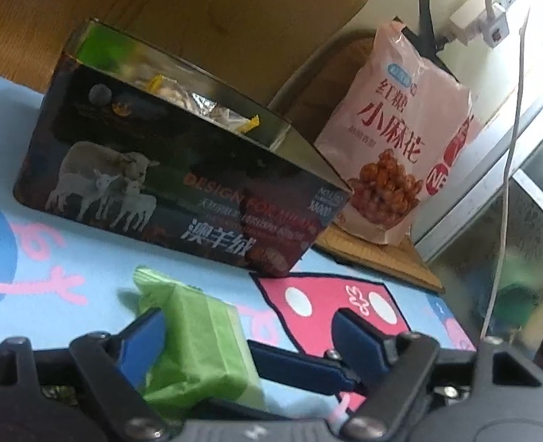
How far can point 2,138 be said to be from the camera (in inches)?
7.21

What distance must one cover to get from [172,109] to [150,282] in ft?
0.264

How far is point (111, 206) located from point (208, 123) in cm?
6.7

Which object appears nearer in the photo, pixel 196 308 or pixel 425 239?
pixel 196 308

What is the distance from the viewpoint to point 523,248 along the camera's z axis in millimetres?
552

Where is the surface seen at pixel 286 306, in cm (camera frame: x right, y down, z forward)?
(1.0, 5.8, 24.8)

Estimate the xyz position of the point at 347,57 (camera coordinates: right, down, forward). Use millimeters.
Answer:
(86, -183, 386)

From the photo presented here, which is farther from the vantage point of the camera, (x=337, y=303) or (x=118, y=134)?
(x=337, y=303)

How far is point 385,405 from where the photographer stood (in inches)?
2.54

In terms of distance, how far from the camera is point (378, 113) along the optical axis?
372mm

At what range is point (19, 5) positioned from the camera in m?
0.222

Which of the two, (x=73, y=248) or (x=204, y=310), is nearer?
(x=204, y=310)

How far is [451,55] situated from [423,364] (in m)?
0.501

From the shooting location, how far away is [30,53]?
0.825 feet

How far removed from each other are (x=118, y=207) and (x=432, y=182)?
374 mm

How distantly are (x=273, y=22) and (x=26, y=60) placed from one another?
0.231 metres

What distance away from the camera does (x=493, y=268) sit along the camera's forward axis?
23.27 inches

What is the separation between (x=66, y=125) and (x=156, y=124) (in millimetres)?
42

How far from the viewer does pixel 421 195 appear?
0.431 metres

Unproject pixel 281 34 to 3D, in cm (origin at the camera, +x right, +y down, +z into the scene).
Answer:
(1.1, -18.4, 33.8)

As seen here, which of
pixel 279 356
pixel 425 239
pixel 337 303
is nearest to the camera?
pixel 279 356

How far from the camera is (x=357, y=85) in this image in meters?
0.377

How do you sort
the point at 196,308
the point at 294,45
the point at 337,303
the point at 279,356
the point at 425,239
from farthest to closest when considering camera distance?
1. the point at 425,239
2. the point at 294,45
3. the point at 337,303
4. the point at 279,356
5. the point at 196,308
